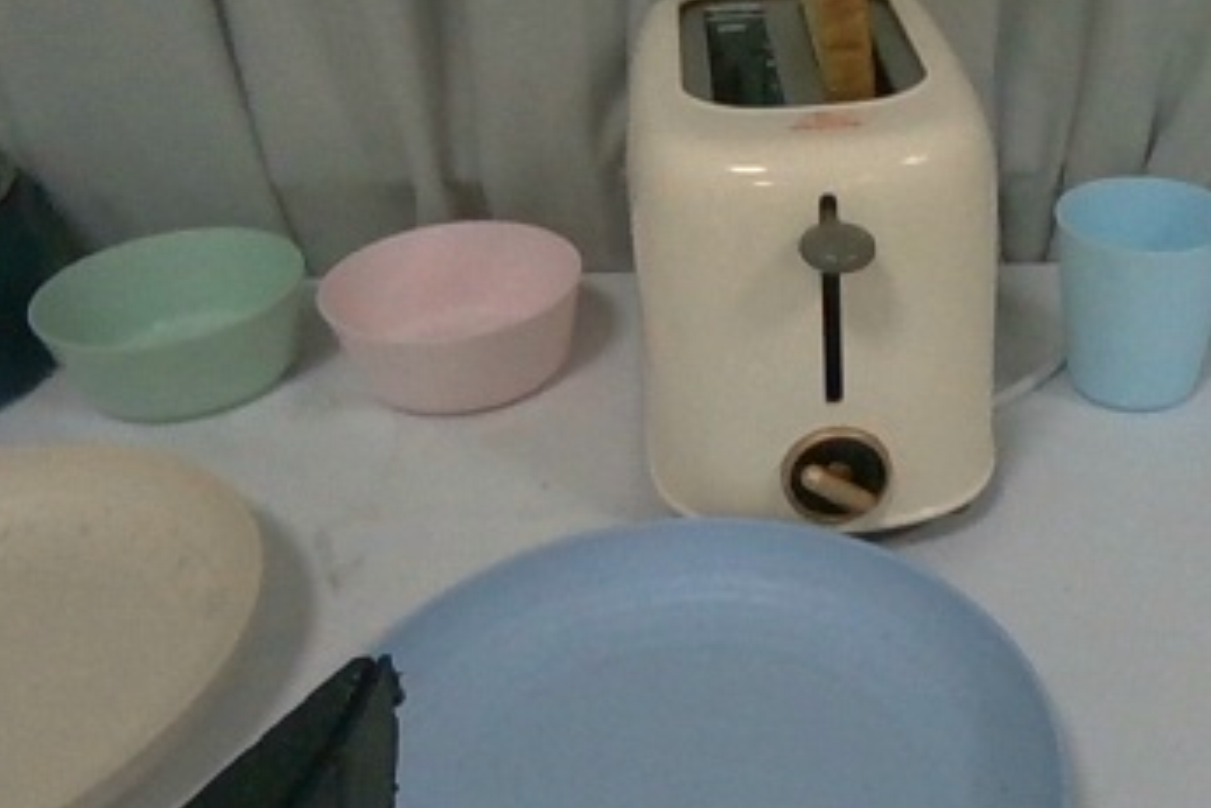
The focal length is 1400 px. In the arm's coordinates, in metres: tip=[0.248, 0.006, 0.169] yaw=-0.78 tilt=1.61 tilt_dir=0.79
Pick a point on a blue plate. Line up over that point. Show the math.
Blue plate: pixel (736, 806)
Going straight down, the gripper lands: below the picture
Gap right in the picture ≈ -0.034 m
Gap up in the picture ≈ 0.226 m
Picture right, in the arm's axes = (cos(yaw), sin(yaw)) = (cos(-0.78), sin(-0.78)) = (0.711, -0.703)
Picture up, in the arm's axes = (-sin(yaw), cos(yaw)) = (0.703, 0.711)
Move = gap right * picture right + gap up * picture up = -0.034 * (0.711, -0.703) + 0.226 * (0.703, 0.711) = (0.135, 0.185) m
Target = tip + move = (0.248, 0.006) + (0.135, 0.185) = (0.383, 0.191) m
Length of the move = sqrt(0.135^2 + 0.185^2) = 0.229 m
Lined up before moving (within 0.02 m)? 0.229 >= 0.02, so no
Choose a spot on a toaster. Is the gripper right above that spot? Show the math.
Toaster: pixel (813, 239)
Going straight down, the gripper lands: below the picture
Gap right in the picture ≈ -0.007 m
Gap up in the picture ≈ 0.332 m
Picture right, in the arm's axes = (cos(yaw), sin(yaw)) = (cos(-0.78), sin(-0.78)) = (0.711, -0.703)
Picture up, in the arm's axes = (-sin(yaw), cos(yaw)) = (0.703, 0.711)
Move = gap right * picture right + gap up * picture up = -0.007 * (0.711, -0.703) + 0.332 * (0.703, 0.711) = (0.228, 0.241) m
Target = tip + move = (0.248, 0.006) + (0.228, 0.241) = (0.476, 0.247) m
Length of the move = sqrt(0.228^2 + 0.241^2) = 0.332 m
Lined up (within 0.02 m)? 0.332 >= 0.02, so no
